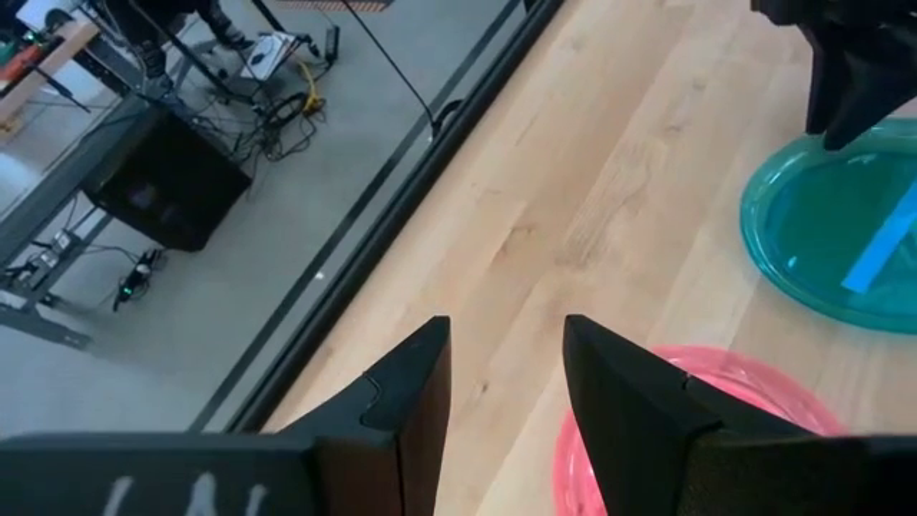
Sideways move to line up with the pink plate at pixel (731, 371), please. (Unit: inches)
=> right: 6.0 in
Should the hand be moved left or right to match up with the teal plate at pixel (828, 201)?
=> right
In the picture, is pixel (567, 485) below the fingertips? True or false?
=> true
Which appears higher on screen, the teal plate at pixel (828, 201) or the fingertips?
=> the teal plate at pixel (828, 201)
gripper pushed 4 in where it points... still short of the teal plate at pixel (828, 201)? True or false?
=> true
